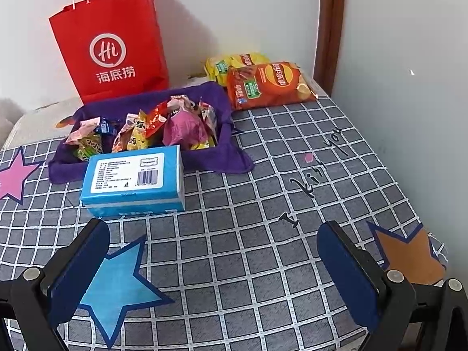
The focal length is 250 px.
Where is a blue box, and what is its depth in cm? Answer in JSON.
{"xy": [136, 182], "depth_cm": 33.8}
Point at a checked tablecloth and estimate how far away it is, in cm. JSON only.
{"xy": [249, 259], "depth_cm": 29.8}
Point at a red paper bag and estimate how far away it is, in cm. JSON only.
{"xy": [112, 45], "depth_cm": 46.7}
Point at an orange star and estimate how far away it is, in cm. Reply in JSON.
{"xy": [411, 251], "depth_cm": 26.1}
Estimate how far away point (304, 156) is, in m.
0.419
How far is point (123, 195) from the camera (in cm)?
32.9
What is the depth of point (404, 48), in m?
0.386
